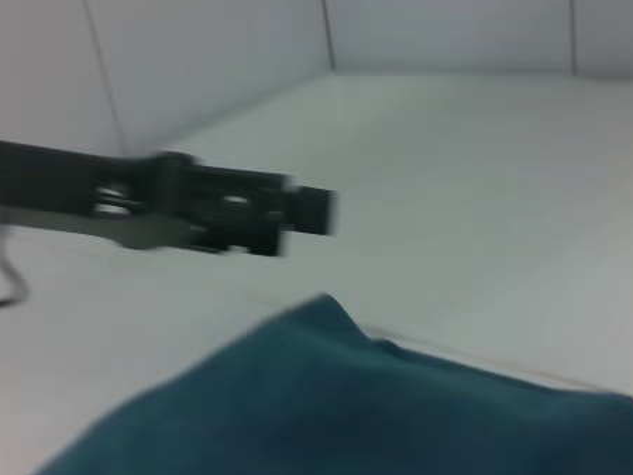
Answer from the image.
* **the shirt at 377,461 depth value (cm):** 44.0
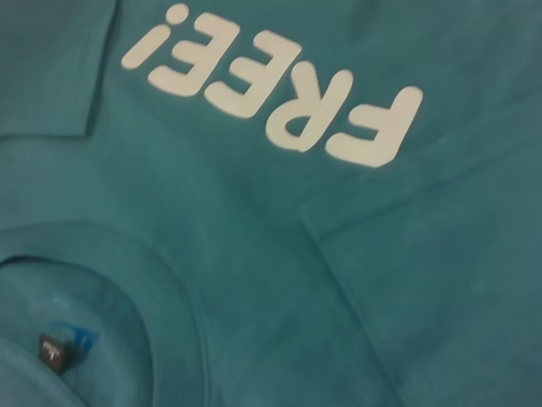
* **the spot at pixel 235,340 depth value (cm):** 32.9
